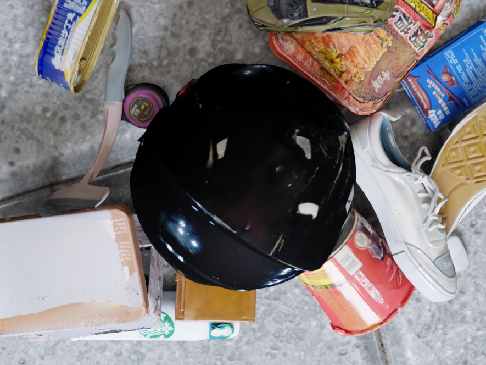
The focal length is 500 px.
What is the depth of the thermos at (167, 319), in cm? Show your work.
Edges: (73, 338), (229, 338)
Real size across the view ~ 21.3 cm
Size in the image = 229 - 73 = 156 px
Distance = focal length * real size / size in the image = 500 * 21.3 / 156 = 68.3 cm
